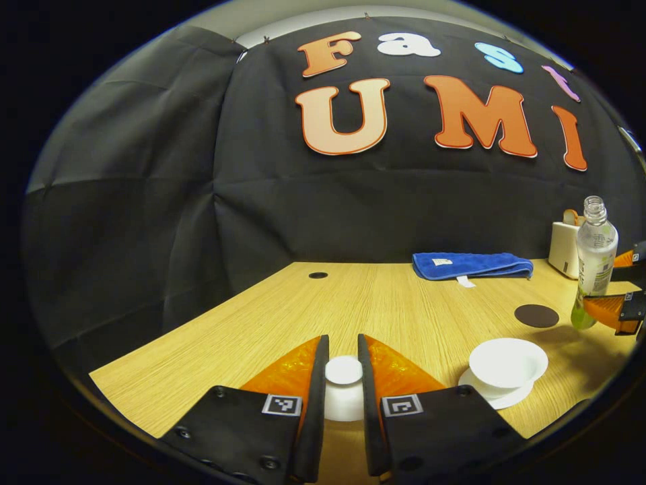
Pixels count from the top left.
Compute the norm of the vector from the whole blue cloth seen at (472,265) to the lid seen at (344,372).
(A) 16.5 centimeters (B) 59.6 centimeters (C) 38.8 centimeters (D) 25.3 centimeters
B
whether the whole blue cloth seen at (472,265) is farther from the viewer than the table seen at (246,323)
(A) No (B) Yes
B
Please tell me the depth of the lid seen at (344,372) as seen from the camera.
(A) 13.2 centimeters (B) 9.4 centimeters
B
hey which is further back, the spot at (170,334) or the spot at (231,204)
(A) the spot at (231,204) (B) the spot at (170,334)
A
